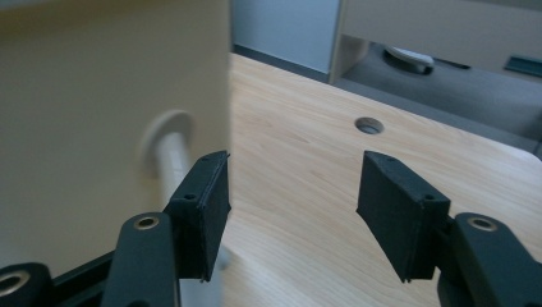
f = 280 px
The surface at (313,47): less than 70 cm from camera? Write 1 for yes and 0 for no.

0

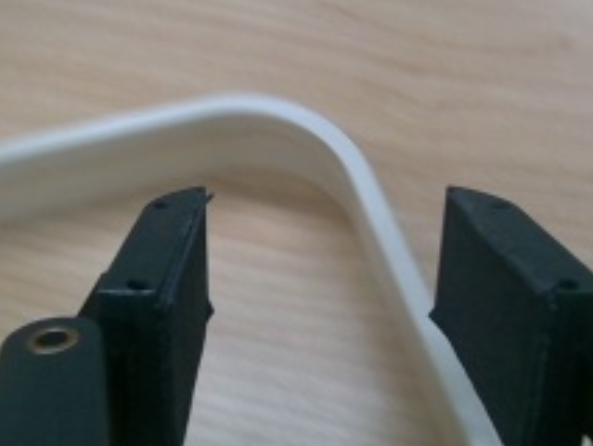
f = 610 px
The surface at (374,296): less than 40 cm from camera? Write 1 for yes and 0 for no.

1

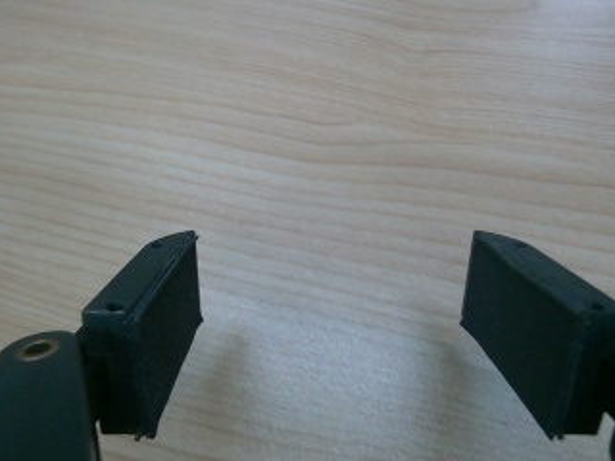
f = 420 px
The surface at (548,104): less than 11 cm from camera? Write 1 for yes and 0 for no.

0

